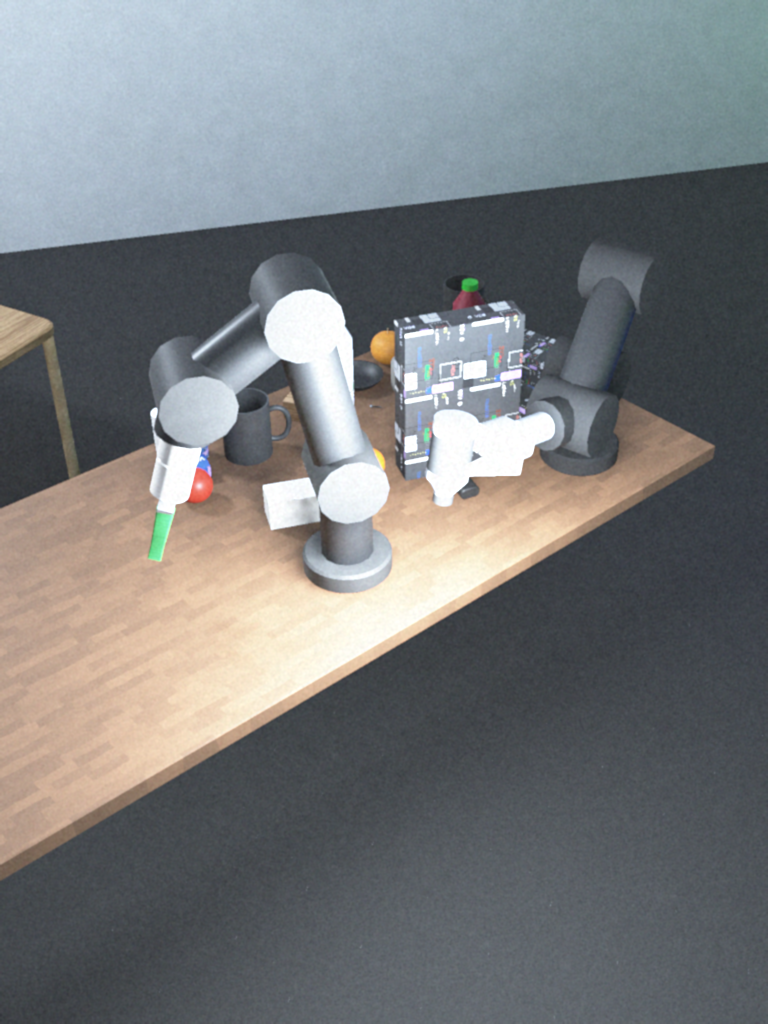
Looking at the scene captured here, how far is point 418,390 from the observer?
2.025 meters

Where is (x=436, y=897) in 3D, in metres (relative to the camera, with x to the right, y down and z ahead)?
(0.093, 0.679, 2.184)

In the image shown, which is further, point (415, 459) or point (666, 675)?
point (666, 675)

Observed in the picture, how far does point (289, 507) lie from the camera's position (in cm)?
200.3

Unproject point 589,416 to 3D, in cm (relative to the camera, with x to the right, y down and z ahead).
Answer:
(31.5, -14.6, 189.9)

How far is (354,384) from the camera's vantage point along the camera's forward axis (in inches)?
93.60

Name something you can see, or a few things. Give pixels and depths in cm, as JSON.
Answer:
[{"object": "mug", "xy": [253, 429], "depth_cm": 212.7}, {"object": "bottle", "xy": [450, 453], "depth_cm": 174.1}]

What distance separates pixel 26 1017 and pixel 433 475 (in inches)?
43.86

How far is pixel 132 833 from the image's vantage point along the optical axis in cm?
230.5

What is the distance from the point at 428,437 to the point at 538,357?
1.203ft

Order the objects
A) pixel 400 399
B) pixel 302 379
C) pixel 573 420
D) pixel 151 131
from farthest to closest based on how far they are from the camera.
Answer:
pixel 151 131 → pixel 400 399 → pixel 573 420 → pixel 302 379

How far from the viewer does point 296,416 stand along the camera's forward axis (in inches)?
89.54

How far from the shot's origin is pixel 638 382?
3584 mm

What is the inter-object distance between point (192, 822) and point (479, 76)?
121.05 inches

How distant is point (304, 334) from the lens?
1.617 metres

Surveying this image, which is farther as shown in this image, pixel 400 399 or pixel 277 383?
pixel 277 383

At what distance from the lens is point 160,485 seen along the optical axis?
1740 millimetres

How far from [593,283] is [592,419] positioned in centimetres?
28.0
